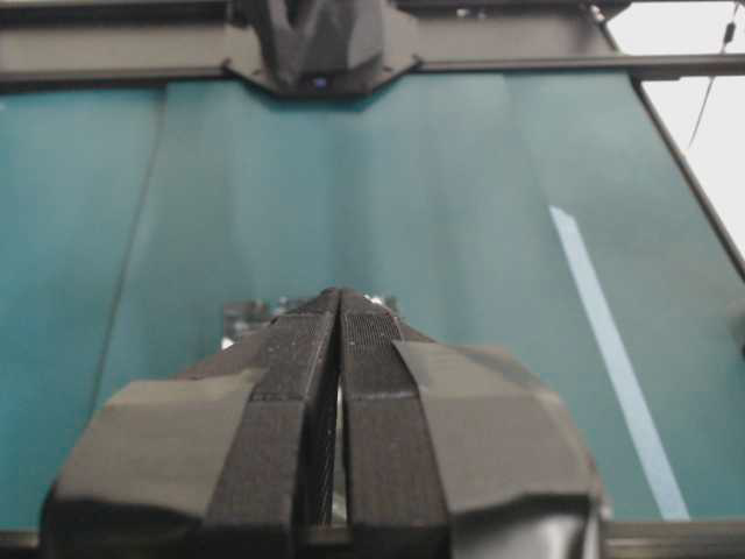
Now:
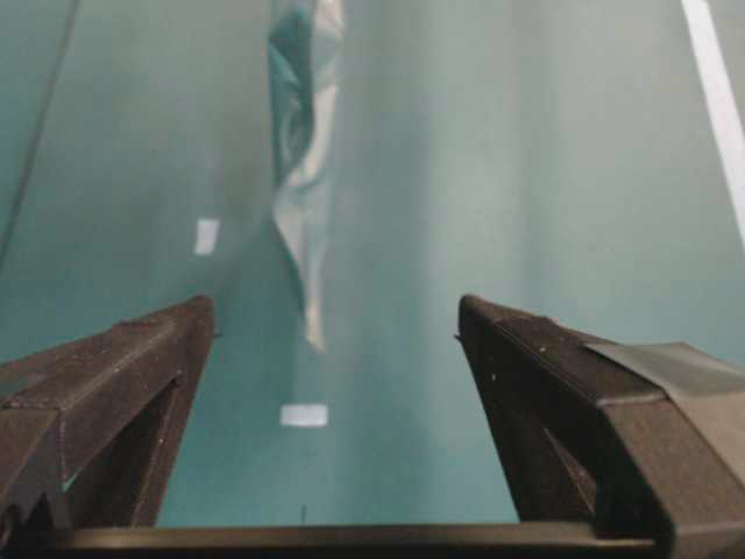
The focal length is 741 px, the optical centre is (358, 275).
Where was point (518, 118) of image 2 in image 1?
[450, 294]
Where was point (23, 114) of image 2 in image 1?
[102, 330]
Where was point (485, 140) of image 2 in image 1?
[428, 312]
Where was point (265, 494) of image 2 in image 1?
out of view
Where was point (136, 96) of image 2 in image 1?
[180, 309]
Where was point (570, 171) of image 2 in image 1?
[491, 327]
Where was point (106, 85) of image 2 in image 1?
[158, 304]
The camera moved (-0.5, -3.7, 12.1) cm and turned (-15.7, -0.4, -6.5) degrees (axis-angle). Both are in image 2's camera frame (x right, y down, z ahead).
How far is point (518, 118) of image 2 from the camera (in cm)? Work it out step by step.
Same point in image 1: (450, 294)
Lens distortion: small
With the camera's turn undone = (450, 294) rotated by (15.7, 0.4, 6.5) degrees = (467, 99)
Shift in x = 467 − 518 = -51 px
Pixels from centre = 467 − 358 = 109 px
Depth = (focal length × move right − pixels from centre × move ahead) / shift = (741 × (-0.5) − 109 × 12.1) / (-51) = (-370.5 − 1318.9) / (-51) = -1689.4 / (-51) = 33.1 cm
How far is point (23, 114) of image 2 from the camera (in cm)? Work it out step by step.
Same point in image 1: (102, 330)
Lens distortion: small
With the camera's turn undone = (102, 330) rotated by (15.7, 0.4, 6.5) degrees = (109, 95)
Shift in x = 109 − 23 = 86 px
Pixels from centre = 109 − 358 = -249 px
Depth = (focal length × move right − pixels from centre × move ahead) / shift = (741 × (-0.5) − (-249) × 12.1) / 86 = (-370.5 − (-3012.9)) / 86 = 2642.4 / 86 = 30.7 cm
